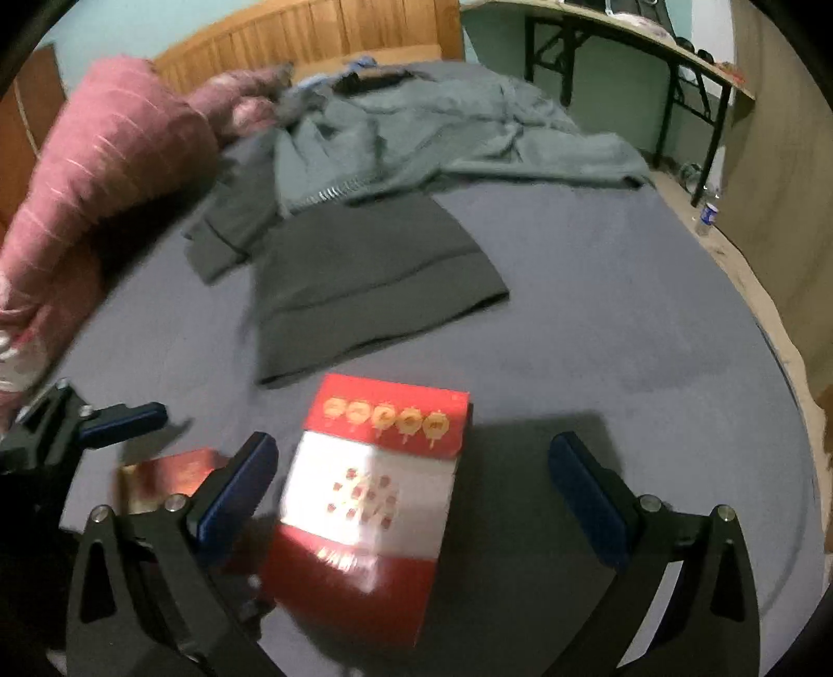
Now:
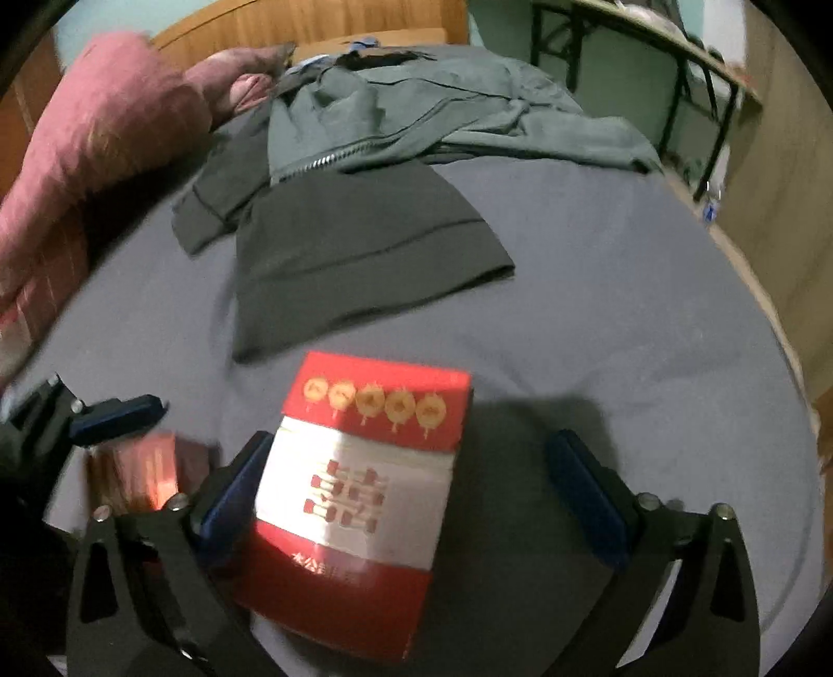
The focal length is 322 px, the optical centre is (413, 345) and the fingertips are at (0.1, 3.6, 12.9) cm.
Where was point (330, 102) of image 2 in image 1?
[333, 133]
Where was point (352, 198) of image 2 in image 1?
[360, 231]
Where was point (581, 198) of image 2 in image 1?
[575, 220]
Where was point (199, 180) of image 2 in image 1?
[211, 210]
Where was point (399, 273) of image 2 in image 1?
[406, 303]
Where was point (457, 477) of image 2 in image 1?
[459, 481]
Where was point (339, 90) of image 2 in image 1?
[341, 121]
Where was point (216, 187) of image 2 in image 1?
[228, 216]
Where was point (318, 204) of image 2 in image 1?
[328, 238]
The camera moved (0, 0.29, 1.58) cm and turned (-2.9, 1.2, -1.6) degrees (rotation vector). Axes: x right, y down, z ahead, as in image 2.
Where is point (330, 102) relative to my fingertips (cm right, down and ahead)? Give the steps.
Same point in image 1: (333, 133)
Lens distortion: too large to triangulate
Depth by eye ≈ 20.2 cm
Right of the camera ≈ -6.8 cm
Down from the camera ≈ -19.9 cm
Offset = (right, down, depth) − fingertips = (-6.8, -19.9, 20.2) − (0.1, 3.6, 12.9) = (-6.9, -23.5, 7.3) cm
If I closed now, would that point be between the fingertips? no
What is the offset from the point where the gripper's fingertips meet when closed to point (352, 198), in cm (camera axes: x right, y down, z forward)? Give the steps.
Same point in image 1: (360, 231)
Lens distortion: too large to triangulate
Depth by eye ≈ 17.1 cm
Right of the camera ≈ -3.5 cm
Down from the camera ≈ -8.6 cm
Offset = (right, down, depth) − fingertips = (-3.5, -8.6, 17.1) − (0.1, 3.6, 12.9) = (-3.6, -12.2, 4.2) cm
If I closed now, would that point be between the fingertips? no
